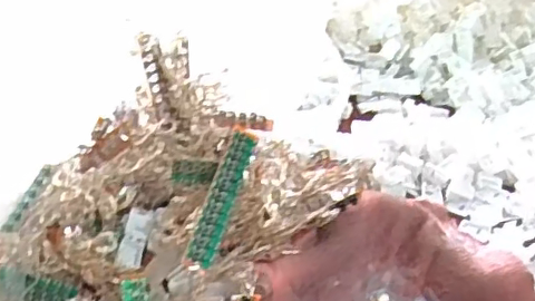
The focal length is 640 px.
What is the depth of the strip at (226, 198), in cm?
46.9
